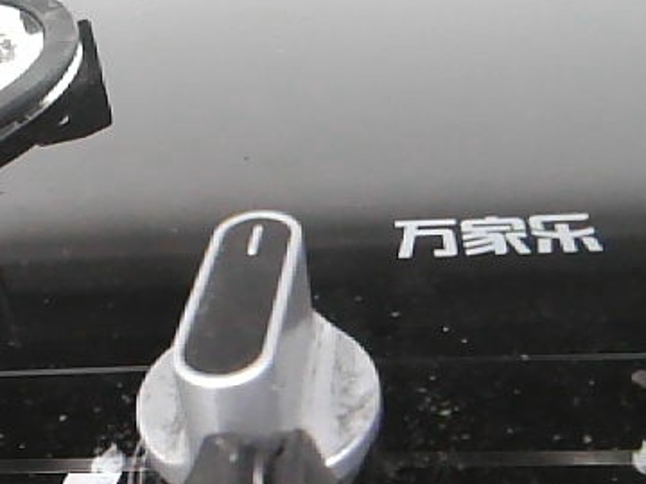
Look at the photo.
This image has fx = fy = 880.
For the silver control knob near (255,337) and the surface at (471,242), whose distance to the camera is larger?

the surface at (471,242)

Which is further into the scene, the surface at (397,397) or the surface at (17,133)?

the surface at (17,133)

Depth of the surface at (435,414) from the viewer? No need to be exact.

about 17 cm

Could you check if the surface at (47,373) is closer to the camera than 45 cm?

yep

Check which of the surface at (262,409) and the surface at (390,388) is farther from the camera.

the surface at (390,388)

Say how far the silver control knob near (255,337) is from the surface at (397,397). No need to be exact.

about 5 cm

